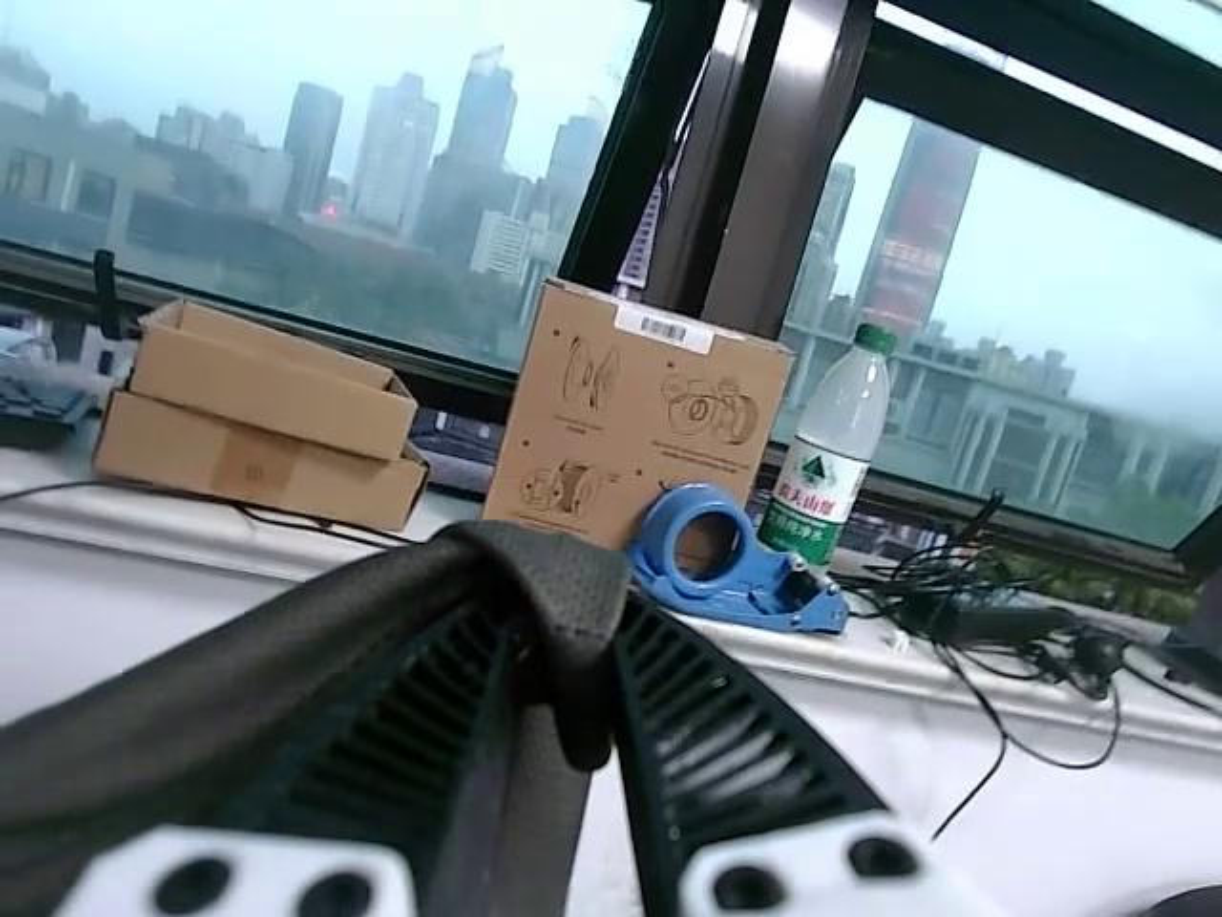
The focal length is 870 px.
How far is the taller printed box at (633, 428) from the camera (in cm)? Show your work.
Physical span ~ 18.3 cm
Edges: (516, 397), (759, 463)
Span in pixels = sqrt((759 - 516)**2 + (463 - 397)**2) = 252 px
Depth = focal length * physical span / span in pixels = 870 * 18.3 / 252 = 63.2 cm
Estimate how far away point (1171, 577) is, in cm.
104.6
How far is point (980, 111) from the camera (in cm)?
89.8
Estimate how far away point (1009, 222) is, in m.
0.972
